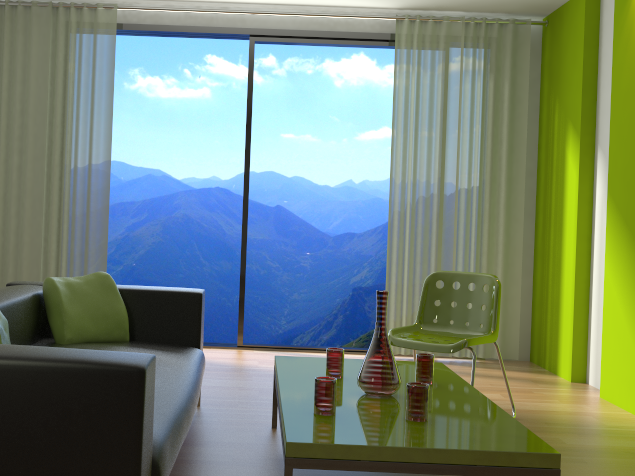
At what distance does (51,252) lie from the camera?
21.6ft

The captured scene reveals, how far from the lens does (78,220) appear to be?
6599 mm

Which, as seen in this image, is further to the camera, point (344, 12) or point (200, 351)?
point (344, 12)

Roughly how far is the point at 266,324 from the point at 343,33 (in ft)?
22.7

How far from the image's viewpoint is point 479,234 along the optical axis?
22.4 feet

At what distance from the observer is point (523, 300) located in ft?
22.9

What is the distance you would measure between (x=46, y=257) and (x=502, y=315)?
137 inches

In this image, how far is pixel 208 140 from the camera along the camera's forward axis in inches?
508

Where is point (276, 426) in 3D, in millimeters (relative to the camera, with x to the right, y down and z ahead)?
(-199, 906, 4284)

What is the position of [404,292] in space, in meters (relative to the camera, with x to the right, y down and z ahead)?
(0.65, 0.41, 6.80)

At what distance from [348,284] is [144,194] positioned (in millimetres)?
3248

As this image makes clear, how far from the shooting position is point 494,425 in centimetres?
302

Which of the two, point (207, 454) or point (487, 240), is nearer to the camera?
point (207, 454)

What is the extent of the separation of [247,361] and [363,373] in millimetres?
2961

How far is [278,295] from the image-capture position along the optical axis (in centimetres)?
1306

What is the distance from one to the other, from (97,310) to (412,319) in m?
3.15

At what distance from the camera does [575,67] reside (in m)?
6.20

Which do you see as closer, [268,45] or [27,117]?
[27,117]

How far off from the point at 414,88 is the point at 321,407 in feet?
13.6

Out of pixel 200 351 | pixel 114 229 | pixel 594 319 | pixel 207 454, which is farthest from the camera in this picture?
pixel 114 229

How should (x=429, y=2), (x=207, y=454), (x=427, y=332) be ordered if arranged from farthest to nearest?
(x=429, y=2)
(x=427, y=332)
(x=207, y=454)

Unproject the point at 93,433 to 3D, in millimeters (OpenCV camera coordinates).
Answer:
(-553, 483, 2166)

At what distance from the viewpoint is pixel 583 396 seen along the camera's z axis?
18.4ft
